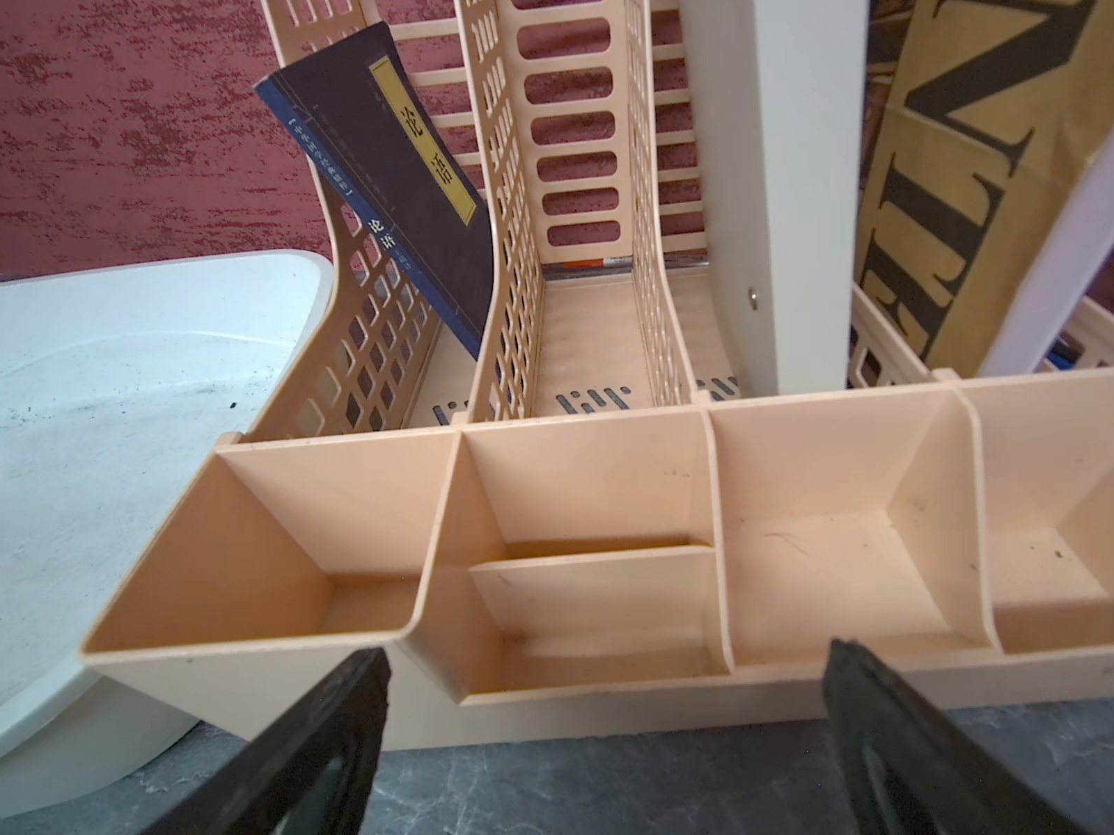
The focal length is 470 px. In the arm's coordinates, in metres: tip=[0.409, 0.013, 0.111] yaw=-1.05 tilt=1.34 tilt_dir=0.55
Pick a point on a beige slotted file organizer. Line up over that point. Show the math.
Beige slotted file organizer: at (590, 505)
Spot straight below the gripper: (626, 812)
Error right in the image: about -0.008 m
Error up in the image: about 0.080 m
Image right, in the arm's axes = (cos(yaw), sin(yaw)) = (cos(-1.05), sin(-1.05)) = (0.498, -0.867)
Image up, in the arm's axes = (-sin(yaw), cos(yaw)) = (0.867, 0.498)
Move = error right * image right + error up * image up = -0.008 * (0.498, -0.867) + 0.080 * (0.867, 0.498) = (0.065, 0.047) m
New position = tip + move = (0.409, 0.013) + (0.065, 0.047) = (0.474, 0.060) m
Distance to move = sqrt(0.065^2 + 0.047^2) = 0.080 m
Lined up before moving (within 0.02 m)? 0.080 >= 0.02, so no
